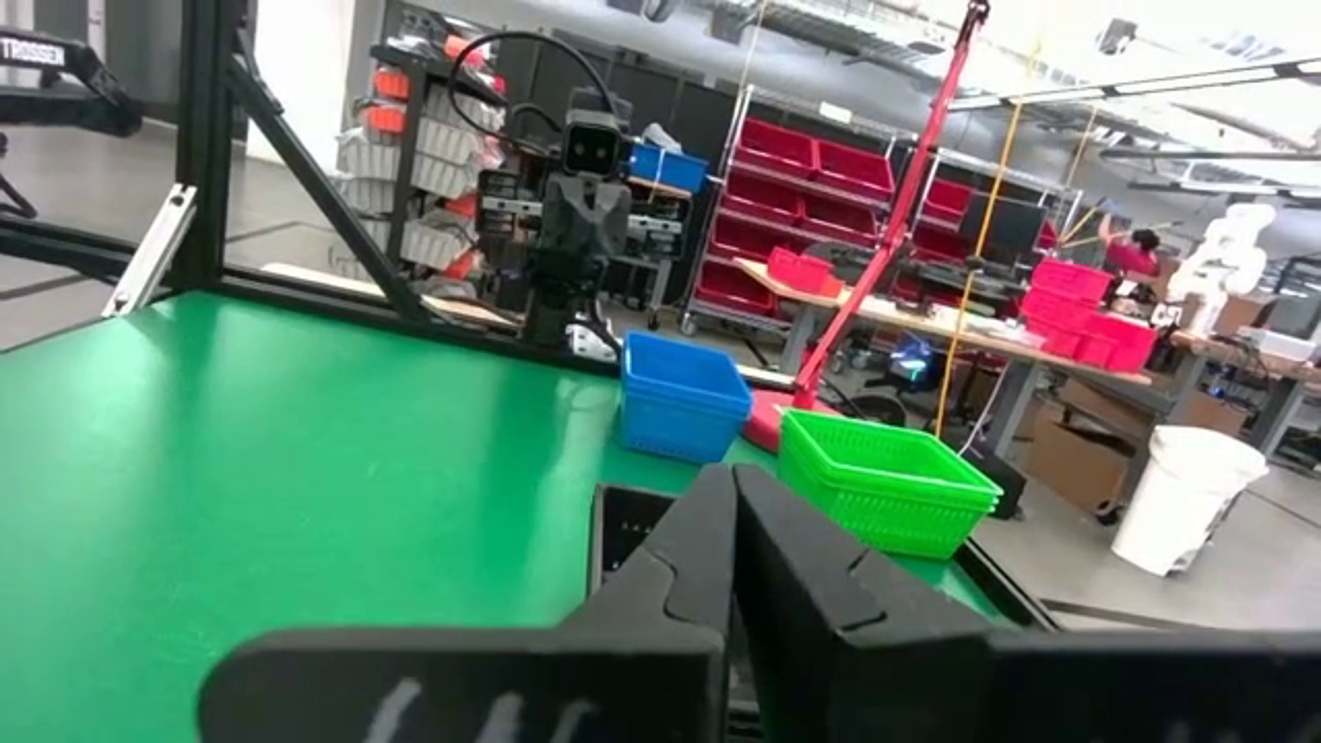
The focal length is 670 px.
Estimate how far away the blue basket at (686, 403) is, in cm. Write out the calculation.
True span ≈ 10.9 cm
Edges: (624, 388), (750, 413)
Span in the image = √((750 - 624)² + (413 - 388)²) = 128 px
Distance = focal length · true span / span in the image = 670 · 10.9 / 128 = 57.1 cm
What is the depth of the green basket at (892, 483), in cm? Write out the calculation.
True span ≈ 16.6 cm
Edges: (792, 411), (965, 537)
Span in the image = √((965 - 792)² + (537 - 411)²) = 214 px
Distance = focal length · true span / span in the image = 670 · 16.6 / 214 = 52.0 cm
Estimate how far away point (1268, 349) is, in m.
3.086
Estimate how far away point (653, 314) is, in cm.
457.3
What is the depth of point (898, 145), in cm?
448.1
